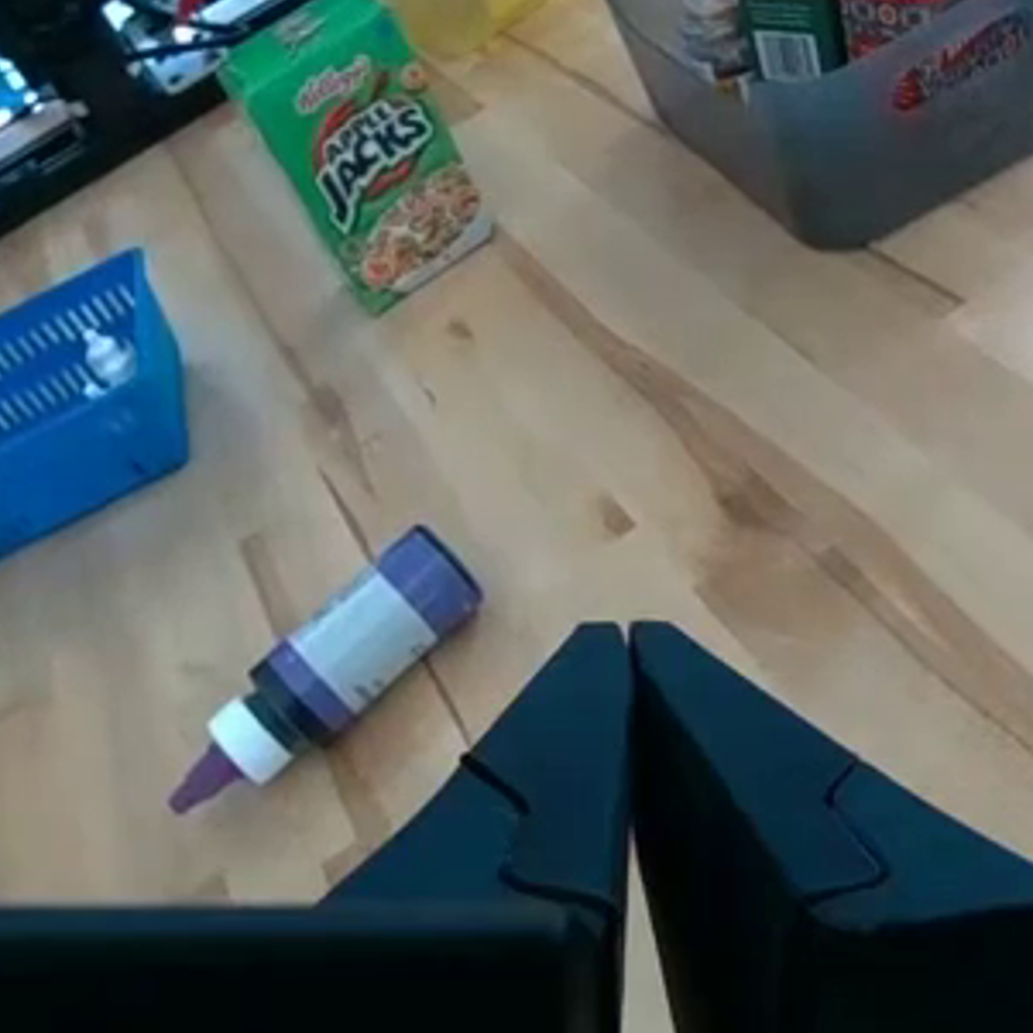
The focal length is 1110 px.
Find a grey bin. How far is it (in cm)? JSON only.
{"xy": [845, 159], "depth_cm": 40.3}
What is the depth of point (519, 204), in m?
0.543
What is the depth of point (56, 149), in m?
0.762
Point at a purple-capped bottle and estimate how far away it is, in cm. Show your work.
Position in the image: (413, 598)
Endpoints: (174, 809), (455, 557)
Apparent size = √((455 − 174)² + (809 − 557)²) = 377 px
Physical size ≈ 12.1 cm
Depth = focal length × physical size ÷ apparent size = 1110 × 12.1 ÷ 377 = 35.6 cm
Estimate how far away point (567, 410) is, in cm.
43.7
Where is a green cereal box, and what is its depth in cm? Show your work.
Position in the image: (327, 80)
Endpoints: (288, 19), (443, 266)
Apparent size = √((443 − 288)² + (266 − 19)²) = 292 px
Physical size ≈ 12.5 cm
Depth = focal length × physical size ÷ apparent size = 1110 × 12.5 ÷ 292 = 47.5 cm
